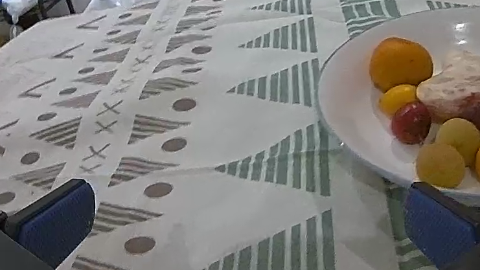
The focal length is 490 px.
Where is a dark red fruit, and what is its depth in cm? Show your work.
Position in the image: (411, 124)
Opposite edges: (411, 103), (411, 144)
Size in the image = 144 - 103 = 41 px
Physical size ≈ 2.4 cm
Depth = focal length * physical size / size in the image = 490 * 2.4 / 41 = 28.7 cm
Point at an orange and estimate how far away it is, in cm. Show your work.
Position in the image: (396, 63)
Opposite edges: (369, 68), (430, 55)
Size in the image = sqrt((430 - 369)^2 + (68 - 55)^2) = 62 px
Physical size ≈ 4.3 cm
Depth = focal length * physical size / size in the image = 490 * 4.3 / 62 = 34.0 cm
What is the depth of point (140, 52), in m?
0.493
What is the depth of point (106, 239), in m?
0.266
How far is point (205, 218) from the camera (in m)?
0.268
